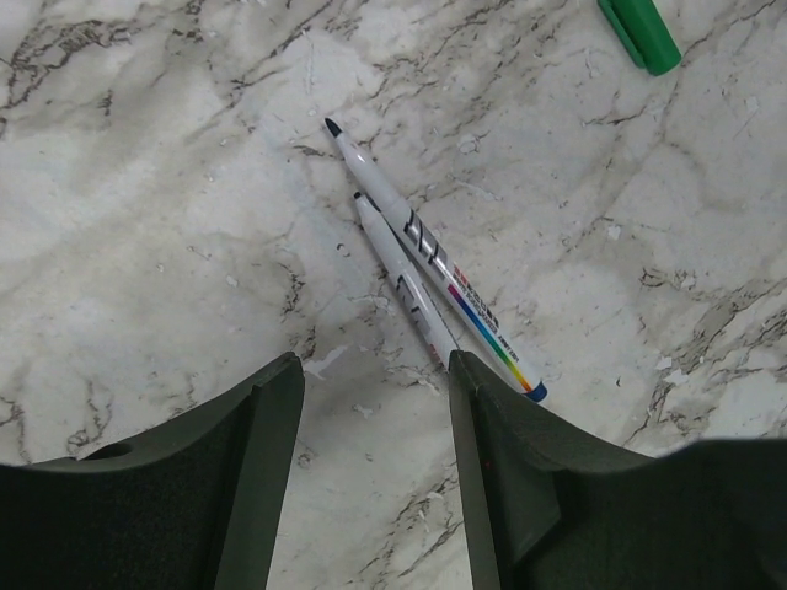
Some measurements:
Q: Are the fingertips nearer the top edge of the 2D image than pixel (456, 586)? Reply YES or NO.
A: YES
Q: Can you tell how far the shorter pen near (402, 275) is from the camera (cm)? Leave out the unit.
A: 17.6
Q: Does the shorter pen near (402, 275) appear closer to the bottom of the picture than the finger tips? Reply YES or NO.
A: NO
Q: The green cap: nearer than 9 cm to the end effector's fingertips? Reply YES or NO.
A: NO
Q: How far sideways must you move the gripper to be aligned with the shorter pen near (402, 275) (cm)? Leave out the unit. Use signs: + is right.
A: +0.9
